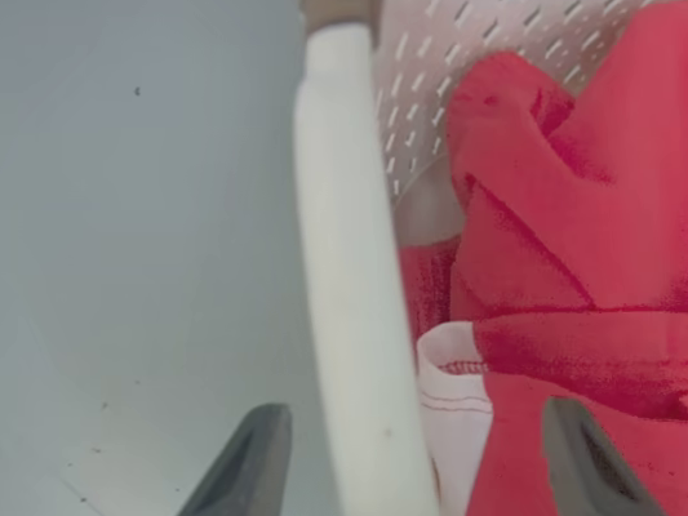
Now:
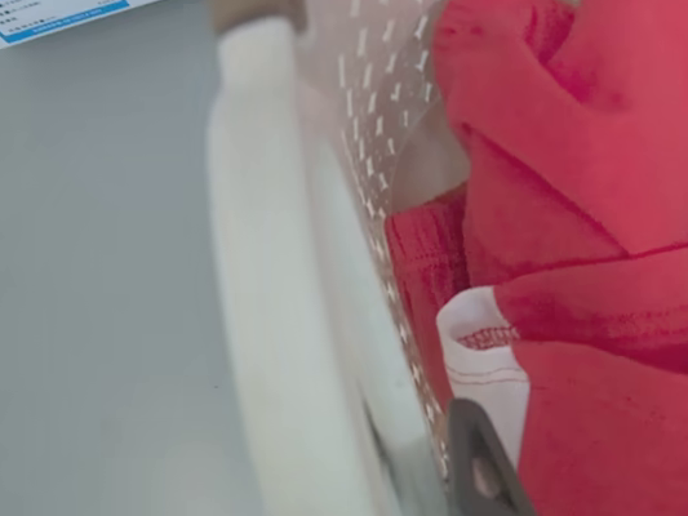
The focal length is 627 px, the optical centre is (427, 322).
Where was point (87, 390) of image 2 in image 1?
[65, 380]
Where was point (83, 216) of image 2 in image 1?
[94, 215]
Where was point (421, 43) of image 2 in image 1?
[440, 100]
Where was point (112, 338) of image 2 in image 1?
[100, 334]
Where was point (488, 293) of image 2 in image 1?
[467, 327]
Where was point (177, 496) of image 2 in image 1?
[134, 496]
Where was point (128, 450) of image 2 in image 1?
[94, 445]
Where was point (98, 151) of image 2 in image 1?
[121, 158]
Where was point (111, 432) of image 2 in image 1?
[81, 425]
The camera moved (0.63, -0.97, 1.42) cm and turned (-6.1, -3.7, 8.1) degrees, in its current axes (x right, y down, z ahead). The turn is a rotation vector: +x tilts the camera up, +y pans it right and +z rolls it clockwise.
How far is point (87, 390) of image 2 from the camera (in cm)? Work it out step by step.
Match in image 1: (65, 380)
Lens distortion: small
With the camera's turn undone = (65, 380) rotated by (6.1, 3.7, -8.1) degrees = (126, 358)
Disparity in x = 126 - 87 = 39 px
Pixels from centre = 126 - 427 = -301 px
Depth = (focal length × move right - pixels from centre × move ahead) / disparity = (627 × 0.63 - (-301) × 1.42) / 39 = (395.01 - (-427.42)) / 39 = 822.43 / 39 = 21.1 cm
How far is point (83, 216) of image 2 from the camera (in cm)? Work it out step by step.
Match in image 1: (94, 215)
Lens distortion: small
With the camera's turn undone = (94, 215) rotated by (6.1, 3.7, -8.1) degrees = (122, 195)
Disparity in x = 122 - 83 = 39 px
Pixels from centre = 122 - 427 = -305 px
Depth = (focal length × move right - pixels from centre × move ahead) / disparity = (627 × 0.63 - (-305) × 1.42) / 39 = (395.01 - (-433.1)) / 39 = 828.11 / 39 = 21.2 cm
